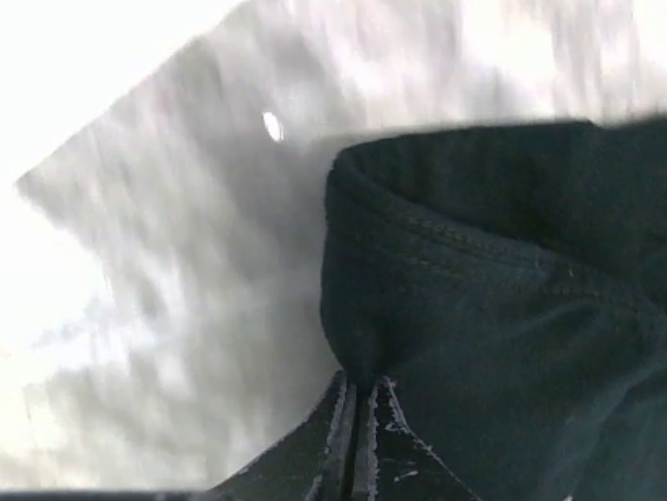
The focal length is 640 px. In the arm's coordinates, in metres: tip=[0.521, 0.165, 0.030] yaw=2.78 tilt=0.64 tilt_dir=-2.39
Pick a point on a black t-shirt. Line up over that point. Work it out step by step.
Black t-shirt: pixel (545, 282)
Where the gripper would land: (352, 369)
Gap right in the picture: about 0.049 m
Gap up in the picture: about 0.021 m
Picture right, in the arm's axes = (cos(yaw), sin(yaw)) = (cos(2.78), sin(2.78)) = (-0.935, 0.354)
Picture up, in the arm's axes = (-sin(yaw), cos(yaw)) = (-0.354, -0.935)
Move = gap right * picture right + gap up * picture up = 0.049 * (-0.935, 0.354) + 0.021 * (-0.354, -0.935) = (-0.053, -0.002) m
Goal = tip + move = (0.521, 0.165) + (-0.053, -0.002) = (0.468, 0.163) m
Length of the move = sqrt((-0.053)^2 + (-0.002)^2) = 0.053 m
Lined up before moving (within 0.02 m)? 0.053 >= 0.02, so no
